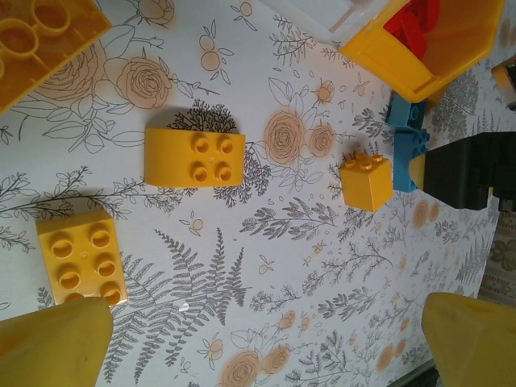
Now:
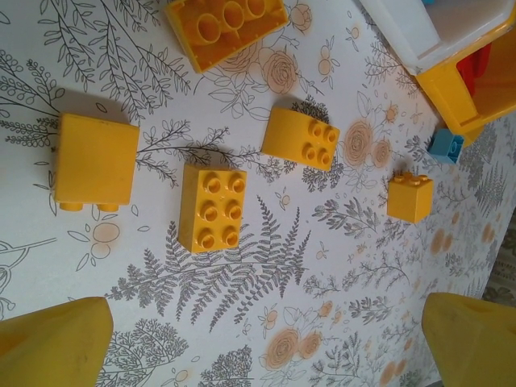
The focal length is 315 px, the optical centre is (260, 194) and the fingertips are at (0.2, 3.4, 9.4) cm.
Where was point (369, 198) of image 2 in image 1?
[317, 193]
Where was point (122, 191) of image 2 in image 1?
out of view
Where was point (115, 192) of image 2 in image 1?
out of view
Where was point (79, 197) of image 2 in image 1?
out of view
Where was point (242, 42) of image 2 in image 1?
[48, 67]
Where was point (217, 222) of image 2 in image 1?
[85, 284]
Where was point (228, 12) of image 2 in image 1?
[9, 36]
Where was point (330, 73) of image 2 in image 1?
[222, 66]
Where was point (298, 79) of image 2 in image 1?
[175, 84]
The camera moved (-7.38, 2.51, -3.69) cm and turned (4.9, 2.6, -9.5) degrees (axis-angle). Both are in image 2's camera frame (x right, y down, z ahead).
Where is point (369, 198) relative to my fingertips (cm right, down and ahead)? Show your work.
Same point in image 1: (317, 193)
Lens distortion: small
Corrected for the turn = (317, 193) rotated by (-4.9, -2.6, 9.5) degrees = (300, 228)
Shift in x = 300 - 369 = -69 px
Pixels from centre = 300 - 260 = 40 px
Depth = (focal length * move right - pixels from centre * move ahead) / shift = (315 * (-7.38) - 40 * (-3.69)) / (-69) = (-2324.7 - (-147.6)) / (-69) = -2177.1 / (-69) = 31.6 cm
Right of the camera = (x - centre x) * depth / focal length = (369 - 260) * 31.6 / 315 = 10.9 cm
Down from the camera = (y - centre y) * depth / focal length = (198 - 194) * 31.6 / 315 = 0.4 cm
From the fingertips = (right, down, depth) - fingertips = (10.9, 0.4, 31.6) - (0.2, 3.4, 9.4) = (10.7, -3.0, 22.2) cm
If I closed now, would that point be between the fingertips? no
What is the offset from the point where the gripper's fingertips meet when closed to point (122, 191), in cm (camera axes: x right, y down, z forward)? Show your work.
Same point in image 1: out of view, so can't triangulate
Estimated depth ≈ 14.9 cm
Right of the camera = (x - centre x) * depth / focal length = (122 - 260) * 14.9 / 315 = -6.5 cm
Down from the camera = (y - centre y) * depth / focal length = (191 - 194) * 14.9 / 315 = -0.1 cm
From the fingertips = (right, down, depth) - fingertips = (-6.5, -0.1, 14.9) - (0.2, 3.4, 9.4) = (-6.7, -3.5, 5.5) cm
If I closed now, would that point be between the fingertips? no
